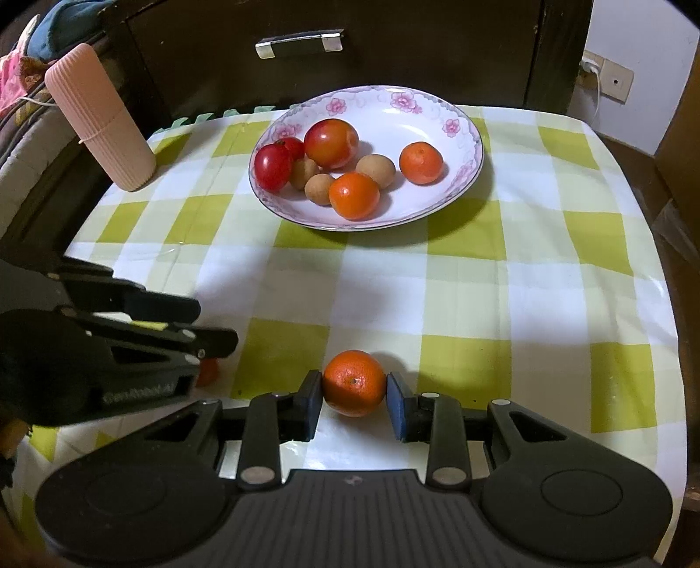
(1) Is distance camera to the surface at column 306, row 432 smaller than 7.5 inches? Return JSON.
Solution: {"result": true}
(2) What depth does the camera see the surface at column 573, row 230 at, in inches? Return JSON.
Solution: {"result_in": 8}
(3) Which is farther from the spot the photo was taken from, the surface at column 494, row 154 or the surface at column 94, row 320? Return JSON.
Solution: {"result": "surface at column 494, row 154"}
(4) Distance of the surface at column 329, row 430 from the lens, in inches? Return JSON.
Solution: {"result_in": 7}
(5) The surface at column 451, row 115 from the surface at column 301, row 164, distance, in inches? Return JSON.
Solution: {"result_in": 5}
